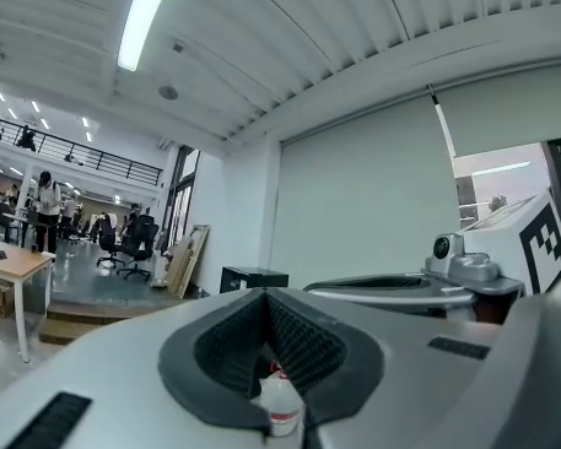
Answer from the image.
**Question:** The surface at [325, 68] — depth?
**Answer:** 1.39 m

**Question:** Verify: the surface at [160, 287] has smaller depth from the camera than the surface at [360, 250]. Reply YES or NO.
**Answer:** NO

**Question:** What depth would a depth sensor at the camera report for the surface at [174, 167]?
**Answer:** 6.10 m

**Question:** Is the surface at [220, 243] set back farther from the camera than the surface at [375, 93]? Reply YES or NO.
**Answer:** YES

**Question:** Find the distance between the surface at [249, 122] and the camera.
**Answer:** 2.32 m

